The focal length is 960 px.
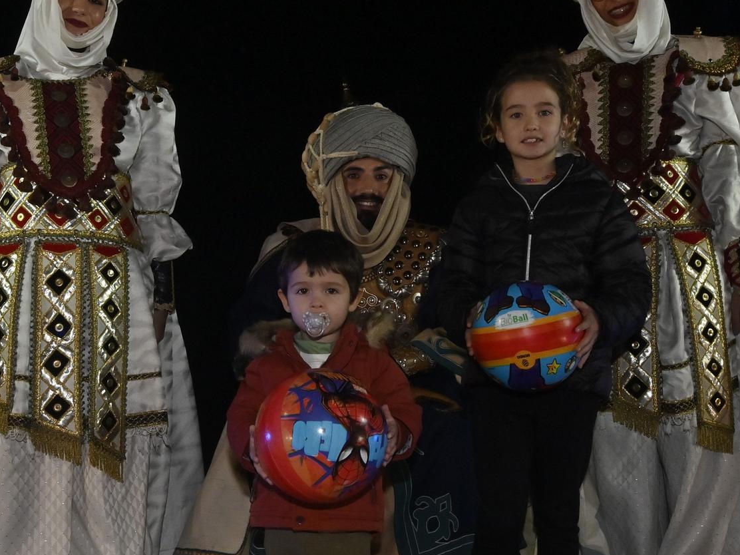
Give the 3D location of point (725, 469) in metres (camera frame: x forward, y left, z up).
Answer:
(2.64, -0.94, -0.51)

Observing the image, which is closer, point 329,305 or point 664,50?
point 329,305

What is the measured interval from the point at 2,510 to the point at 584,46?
6.65 feet

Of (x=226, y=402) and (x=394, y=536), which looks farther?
(x=226, y=402)

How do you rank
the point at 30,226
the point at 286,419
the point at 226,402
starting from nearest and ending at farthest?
the point at 286,419 → the point at 30,226 → the point at 226,402

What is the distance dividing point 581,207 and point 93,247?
124cm

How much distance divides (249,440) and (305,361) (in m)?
0.24

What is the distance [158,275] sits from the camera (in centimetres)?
274

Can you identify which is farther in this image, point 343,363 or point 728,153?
point 728,153

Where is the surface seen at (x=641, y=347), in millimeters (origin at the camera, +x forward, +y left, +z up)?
(2651, -724, -190)

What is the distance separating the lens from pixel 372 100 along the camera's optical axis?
13.4ft

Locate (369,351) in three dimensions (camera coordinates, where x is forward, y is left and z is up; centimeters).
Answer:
(211, 0, -16)

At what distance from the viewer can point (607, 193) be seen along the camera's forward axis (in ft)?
7.63

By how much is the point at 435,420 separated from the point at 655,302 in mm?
680

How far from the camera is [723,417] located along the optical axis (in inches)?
104

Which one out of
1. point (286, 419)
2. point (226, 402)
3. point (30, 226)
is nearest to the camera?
point (286, 419)

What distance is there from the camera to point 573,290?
2.29 meters

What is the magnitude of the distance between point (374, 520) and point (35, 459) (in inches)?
38.4

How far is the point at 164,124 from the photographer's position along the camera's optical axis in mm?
2743

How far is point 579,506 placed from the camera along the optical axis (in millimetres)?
2338

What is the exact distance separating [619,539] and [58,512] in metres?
1.53

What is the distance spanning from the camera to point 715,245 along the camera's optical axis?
274 cm

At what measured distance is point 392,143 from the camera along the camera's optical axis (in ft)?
9.88
